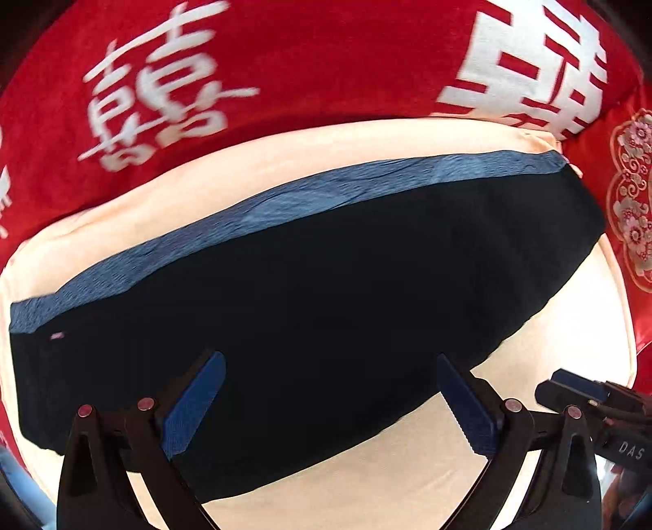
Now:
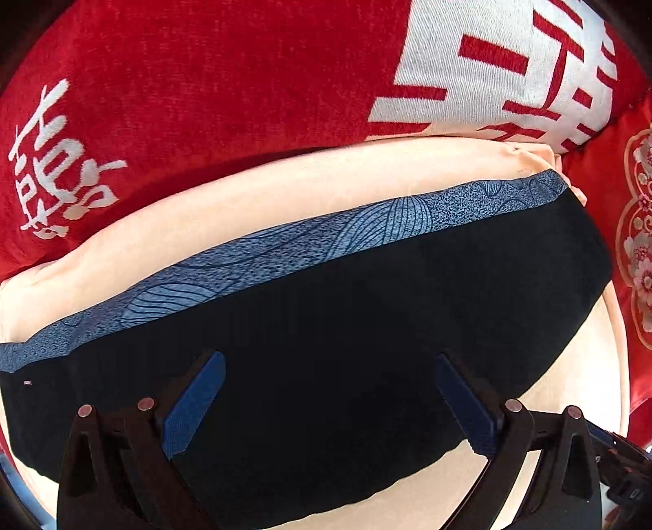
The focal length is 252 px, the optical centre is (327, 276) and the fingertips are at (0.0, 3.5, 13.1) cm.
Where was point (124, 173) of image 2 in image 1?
[247, 102]
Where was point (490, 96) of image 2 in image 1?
[513, 94]
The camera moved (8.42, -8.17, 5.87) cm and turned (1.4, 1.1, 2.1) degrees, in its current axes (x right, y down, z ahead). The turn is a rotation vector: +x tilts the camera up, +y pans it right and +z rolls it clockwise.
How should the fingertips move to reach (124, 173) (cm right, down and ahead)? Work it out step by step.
Match in image 1: (247, 102)
Lens distortion: too large to triangulate
Depth by eye ≈ 14.1 cm
Right of the camera ≈ -16.5 cm
Down from the camera ≈ -8.4 cm
Offset = (right, down, depth) − fingertips = (-16.5, -8.4, 14.1) − (0.0, 3.5, 13.1) = (-16.5, -11.9, 1.0) cm
Is that point where the fingertips would close? no
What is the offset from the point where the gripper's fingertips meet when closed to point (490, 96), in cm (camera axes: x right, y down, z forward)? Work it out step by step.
Match in image 1: (513, 94)
Lens distortion: too large to triangulate
Depth by eye ≈ 13.9 cm
Right of the camera ≈ 14.0 cm
Down from the camera ≈ -15.4 cm
Offset = (right, down, depth) − fingertips = (14.0, -15.4, 13.9) − (0.0, 3.5, 13.1) = (14.0, -18.9, 0.8) cm
Is that point where the fingertips would close? no
